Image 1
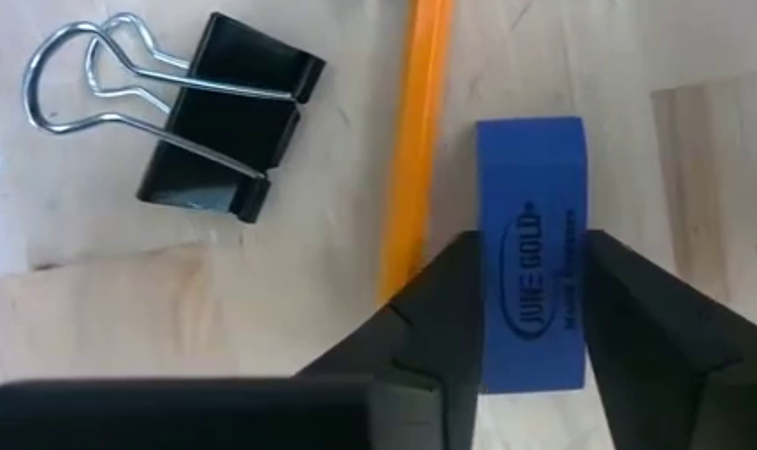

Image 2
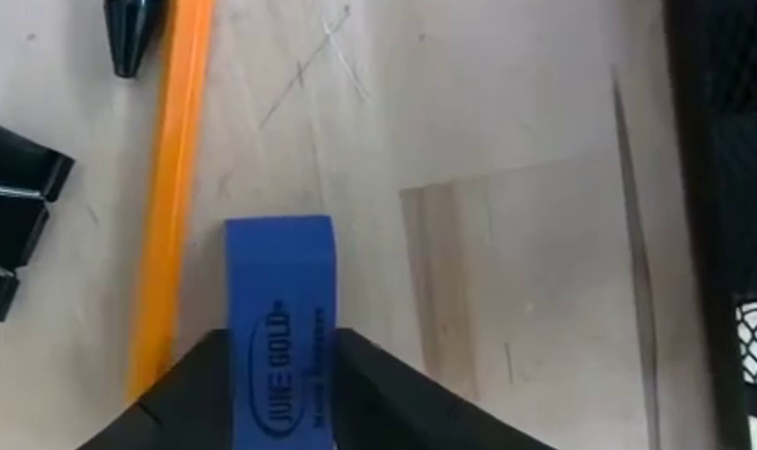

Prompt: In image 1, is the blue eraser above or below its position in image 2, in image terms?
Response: above

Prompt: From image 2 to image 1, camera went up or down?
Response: down

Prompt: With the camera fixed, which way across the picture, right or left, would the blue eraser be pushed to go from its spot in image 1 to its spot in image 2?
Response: left

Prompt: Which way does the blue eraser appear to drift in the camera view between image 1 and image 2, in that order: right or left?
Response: left

